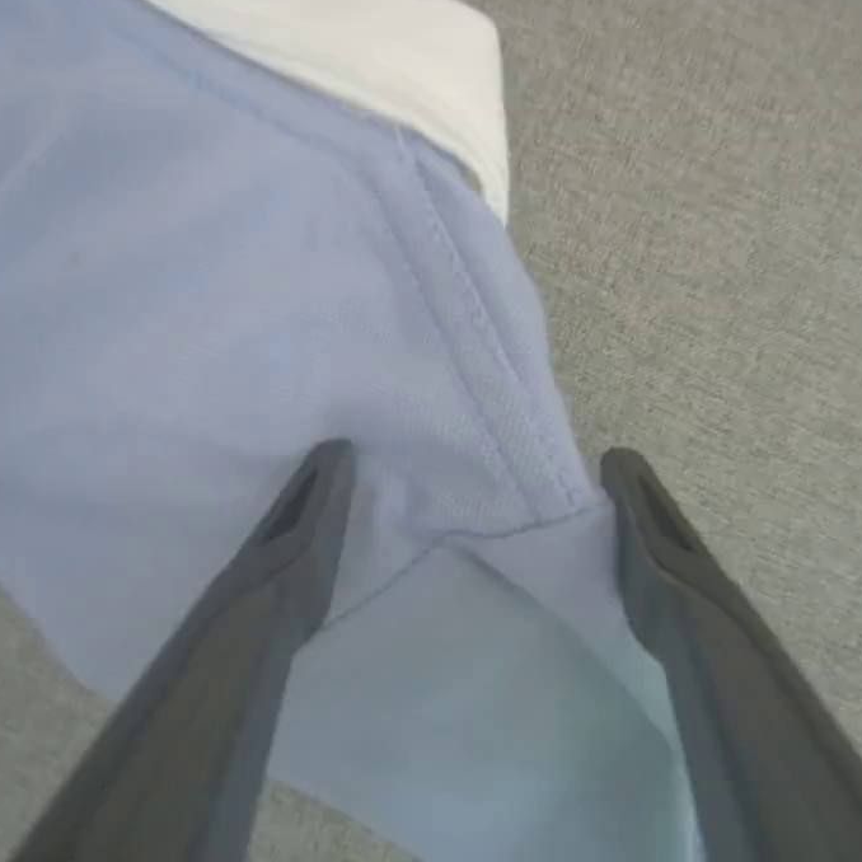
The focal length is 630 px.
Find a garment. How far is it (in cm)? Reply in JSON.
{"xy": [54, 268], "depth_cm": 12.1}
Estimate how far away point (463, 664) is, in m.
0.124
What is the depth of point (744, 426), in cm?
12.9
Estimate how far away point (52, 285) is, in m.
0.121
